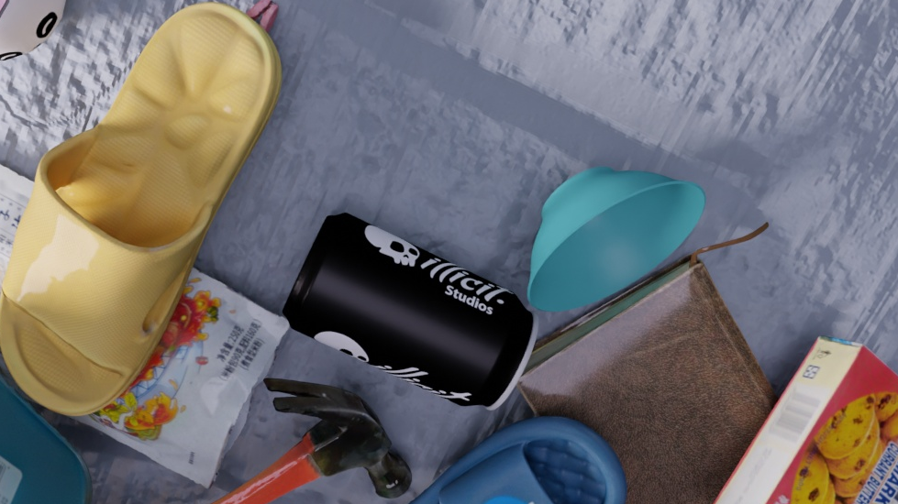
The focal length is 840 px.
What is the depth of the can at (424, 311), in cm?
53.0
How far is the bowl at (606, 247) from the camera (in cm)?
52.1
